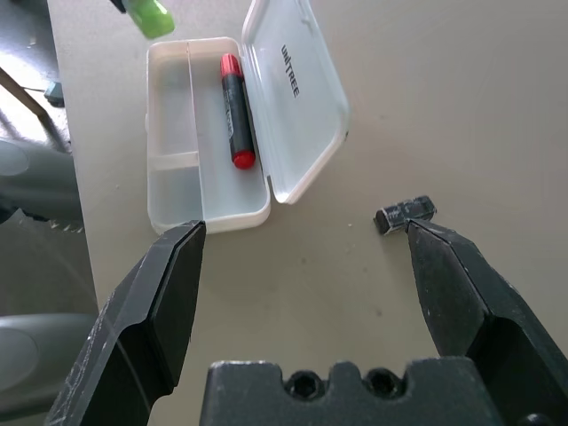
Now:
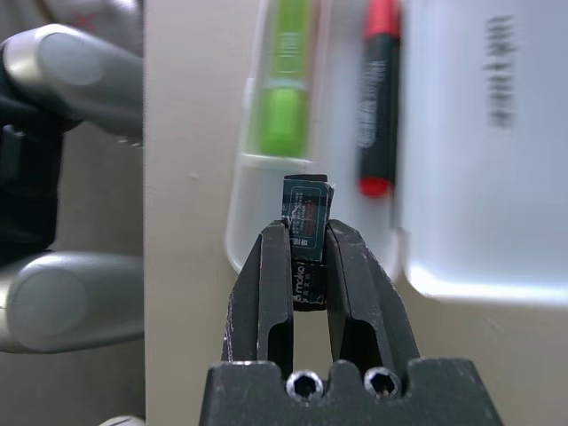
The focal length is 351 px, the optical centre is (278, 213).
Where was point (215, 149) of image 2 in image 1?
[131, 165]
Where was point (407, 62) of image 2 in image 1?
[248, 86]
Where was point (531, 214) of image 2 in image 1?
[317, 126]
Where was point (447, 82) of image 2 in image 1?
[271, 88]
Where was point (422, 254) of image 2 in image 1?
[281, 183]
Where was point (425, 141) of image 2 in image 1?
[268, 123]
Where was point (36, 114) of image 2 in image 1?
out of view
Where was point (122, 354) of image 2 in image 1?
out of view
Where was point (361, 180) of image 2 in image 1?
[235, 157]
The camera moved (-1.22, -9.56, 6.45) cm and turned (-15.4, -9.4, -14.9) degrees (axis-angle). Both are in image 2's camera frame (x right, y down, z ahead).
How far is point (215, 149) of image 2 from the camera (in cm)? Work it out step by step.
Same point in image 1: (131, 165)
Lens distortion: small
Corrected for the turn = (131, 165) rotated by (15.4, 9.4, 14.9) degrees = (215, 37)
Shift in y = 37 − 149 = -112 px
Pixels from centre = 37 − 213 = -176 px
Depth = (focal length × move down − pixels from centre × move ahead) / shift = (351 × (-9.56) − (-176) × 6.45) / (-112) = (-3355.56 − (-1135.2)) / (-112) = -2220.36 / (-112) = 19.8 cm
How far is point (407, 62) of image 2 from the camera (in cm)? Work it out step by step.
Same point in image 1: (248, 86)
Lens distortion: small
Corrected for the turn = (248, 86) rotated by (15.4, 9.4, 14.9) degrees = (358, -32)
Shift in y = -32 − 62 = -94 px
Pixels from centre = -32 − 213 = -245 px
Depth = (focal length × move down − pixels from centre × move ahead) / shift = (351 × (-9.56) − (-245) × 6.45) / (-94) = (-3355.56 − (-1580.25)) / (-94) = -1775.31 / (-94) = 18.9 cm
